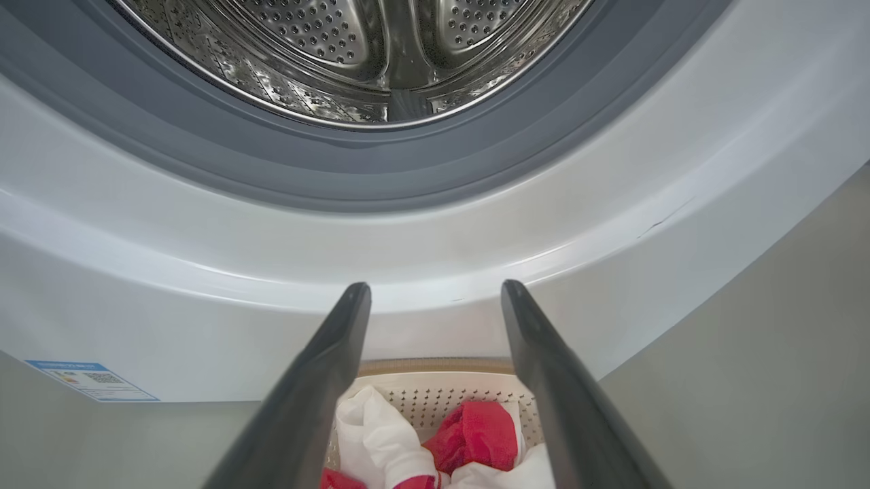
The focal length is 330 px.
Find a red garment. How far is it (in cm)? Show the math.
Location: (476, 437)
Edge pixels: (430, 439), (516, 434)
Size in the image = √((516 − 430)² + (439 − 434)²) = 86 px
Actual size ≈ 8.3 cm
Distance from the camera = focal length × actual size ÷ size in the image = 330 × 8.3 ÷ 86 = 31.8 cm
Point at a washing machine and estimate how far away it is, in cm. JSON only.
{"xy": [270, 151], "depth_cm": 17.7}
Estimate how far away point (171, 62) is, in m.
0.173
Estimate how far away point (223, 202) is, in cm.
17.2
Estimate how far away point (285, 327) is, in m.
0.244
